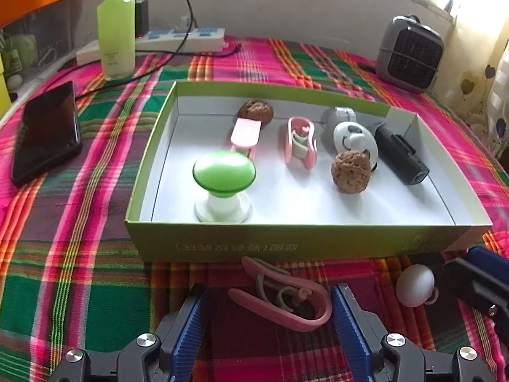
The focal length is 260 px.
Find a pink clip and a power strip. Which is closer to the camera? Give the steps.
Pink clip: pixel (311, 293), depth ≈ 12.1 cm
Power strip: pixel (203, 40), depth ≈ 30.9 cm
Comparison: 12.1 < 30.9
Closer: pink clip
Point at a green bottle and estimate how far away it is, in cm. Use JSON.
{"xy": [119, 59], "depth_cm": 22.8}
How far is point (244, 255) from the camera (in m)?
0.128
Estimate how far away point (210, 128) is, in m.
0.200
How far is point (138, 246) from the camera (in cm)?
11.3
